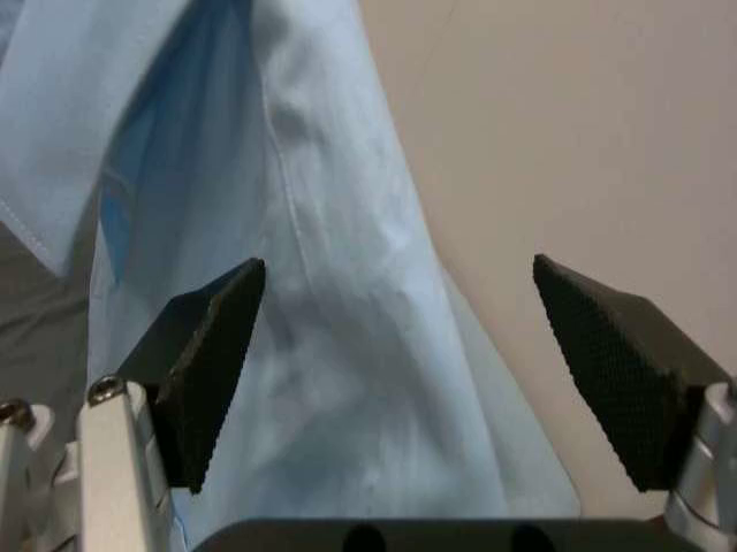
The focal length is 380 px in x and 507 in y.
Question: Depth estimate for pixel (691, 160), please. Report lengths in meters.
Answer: The depth of pixel (691, 160) is 0.489 m.

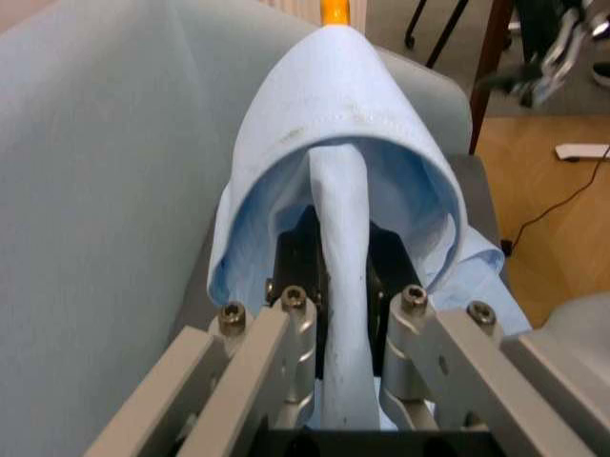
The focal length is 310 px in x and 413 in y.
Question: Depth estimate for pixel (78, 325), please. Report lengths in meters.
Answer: The depth of pixel (78, 325) is 0.403 m.

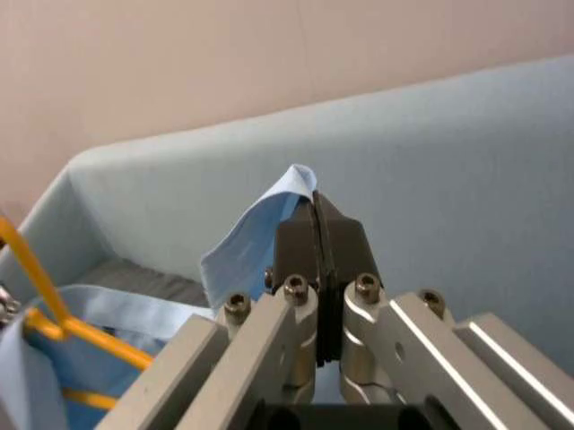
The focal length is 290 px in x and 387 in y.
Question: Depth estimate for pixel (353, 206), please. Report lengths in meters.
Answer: The depth of pixel (353, 206) is 0.557 m.

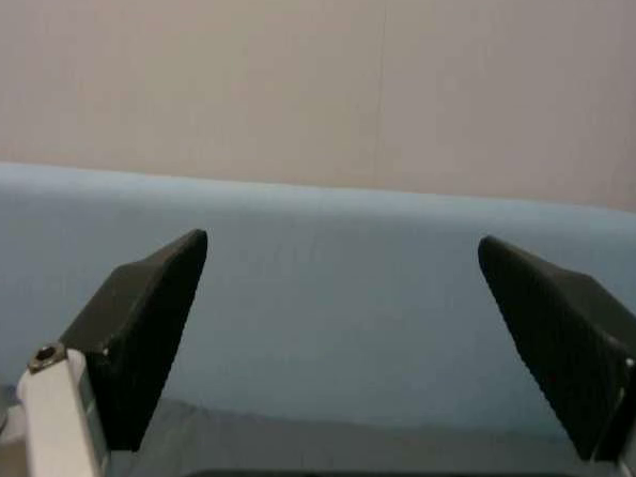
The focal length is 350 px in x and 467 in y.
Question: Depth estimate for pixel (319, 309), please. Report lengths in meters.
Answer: The depth of pixel (319, 309) is 0.404 m.

